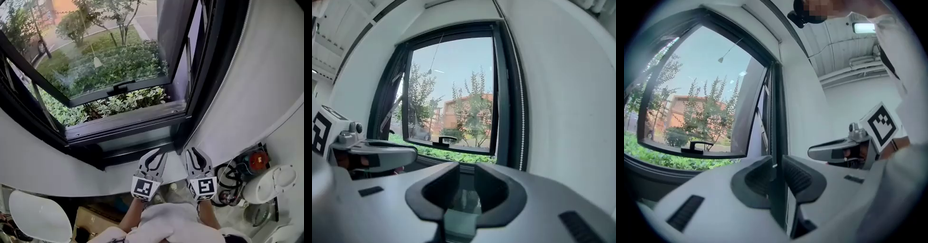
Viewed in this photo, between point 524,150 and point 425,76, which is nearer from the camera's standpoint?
point 524,150

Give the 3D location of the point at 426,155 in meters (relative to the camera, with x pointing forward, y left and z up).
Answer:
(0.335, 0.152, -0.139)

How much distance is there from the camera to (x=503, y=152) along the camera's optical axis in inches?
10.11

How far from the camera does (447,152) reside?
0.565m

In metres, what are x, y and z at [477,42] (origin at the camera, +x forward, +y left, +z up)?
(0.462, -0.081, 0.521)

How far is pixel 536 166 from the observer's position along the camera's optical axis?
16.3cm

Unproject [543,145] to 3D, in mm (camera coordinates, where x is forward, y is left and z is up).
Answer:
(149, -170, -53)

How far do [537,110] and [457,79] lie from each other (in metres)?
0.456

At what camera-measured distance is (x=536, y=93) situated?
0.182 meters

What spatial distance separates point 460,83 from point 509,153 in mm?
451

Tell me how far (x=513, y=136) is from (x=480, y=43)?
1.940ft

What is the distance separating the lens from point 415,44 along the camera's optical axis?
1.620 feet

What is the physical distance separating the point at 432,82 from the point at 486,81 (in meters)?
0.348

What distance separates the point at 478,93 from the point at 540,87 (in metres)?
0.349

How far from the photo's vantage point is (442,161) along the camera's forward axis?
1.014ft

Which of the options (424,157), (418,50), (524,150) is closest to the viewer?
(524,150)

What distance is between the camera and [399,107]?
0.586 metres

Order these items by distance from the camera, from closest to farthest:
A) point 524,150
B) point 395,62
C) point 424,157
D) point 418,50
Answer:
point 524,150 < point 424,157 < point 395,62 < point 418,50

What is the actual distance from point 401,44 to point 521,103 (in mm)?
852

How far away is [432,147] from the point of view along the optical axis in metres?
0.576

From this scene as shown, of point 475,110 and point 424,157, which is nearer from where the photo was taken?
point 424,157

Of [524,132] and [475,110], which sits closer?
[524,132]

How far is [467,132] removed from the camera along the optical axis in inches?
20.47
